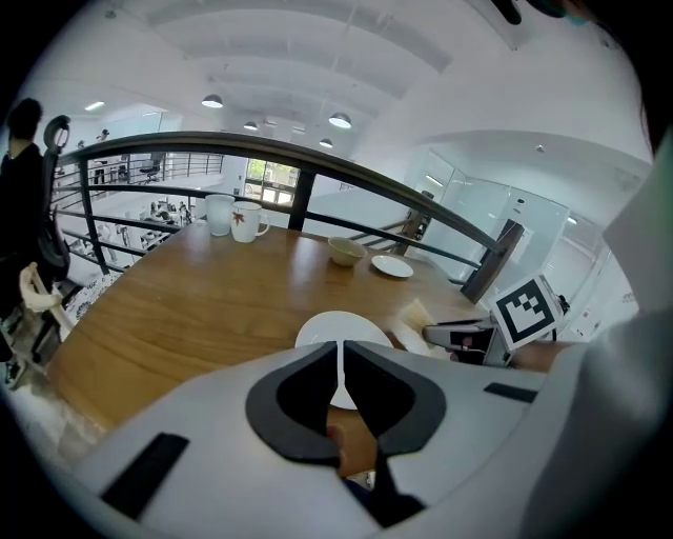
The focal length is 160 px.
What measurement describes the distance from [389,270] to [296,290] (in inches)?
12.97

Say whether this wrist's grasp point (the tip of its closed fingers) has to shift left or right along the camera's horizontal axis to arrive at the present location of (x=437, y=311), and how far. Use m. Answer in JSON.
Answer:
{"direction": "right", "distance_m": 0.265}

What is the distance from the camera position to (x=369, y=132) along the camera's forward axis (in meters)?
3.271

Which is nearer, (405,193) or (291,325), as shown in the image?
(291,325)

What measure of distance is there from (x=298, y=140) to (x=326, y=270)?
18.020 ft

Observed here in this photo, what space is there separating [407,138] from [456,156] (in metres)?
1.437

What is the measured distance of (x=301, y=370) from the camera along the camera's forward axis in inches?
2.78

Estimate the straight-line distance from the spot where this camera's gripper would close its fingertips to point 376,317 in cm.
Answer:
21.0

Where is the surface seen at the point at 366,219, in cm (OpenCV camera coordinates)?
(38.1, -68.5, 217.1)

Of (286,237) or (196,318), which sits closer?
(196,318)

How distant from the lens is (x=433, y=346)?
230 mm

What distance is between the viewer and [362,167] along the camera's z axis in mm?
527

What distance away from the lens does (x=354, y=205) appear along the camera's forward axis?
203.0cm

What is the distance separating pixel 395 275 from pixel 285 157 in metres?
0.536

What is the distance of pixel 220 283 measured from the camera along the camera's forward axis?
243 mm

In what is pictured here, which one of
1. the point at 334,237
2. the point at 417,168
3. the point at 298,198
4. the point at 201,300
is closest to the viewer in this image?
the point at 201,300

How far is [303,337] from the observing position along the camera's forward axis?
208 mm

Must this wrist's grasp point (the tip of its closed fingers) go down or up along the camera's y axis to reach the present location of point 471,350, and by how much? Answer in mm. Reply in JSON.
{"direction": "down", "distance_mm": 55}

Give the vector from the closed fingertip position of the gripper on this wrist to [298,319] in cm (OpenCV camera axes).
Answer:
(-7.4, 2.8, 13.2)

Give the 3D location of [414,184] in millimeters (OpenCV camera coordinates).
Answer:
(1599, -1770, 2973)

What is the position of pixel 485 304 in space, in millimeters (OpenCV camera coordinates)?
(3102, 782, 2645)

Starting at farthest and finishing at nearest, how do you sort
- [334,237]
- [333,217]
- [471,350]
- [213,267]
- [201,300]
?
[333,217] > [334,237] > [213,267] > [201,300] > [471,350]

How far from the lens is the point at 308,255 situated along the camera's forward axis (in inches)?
16.97

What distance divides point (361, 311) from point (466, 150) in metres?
4.296

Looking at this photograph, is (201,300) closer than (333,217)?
Yes

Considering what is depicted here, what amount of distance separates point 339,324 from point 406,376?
19.7 centimetres

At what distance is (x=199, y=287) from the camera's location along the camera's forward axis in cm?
21.7
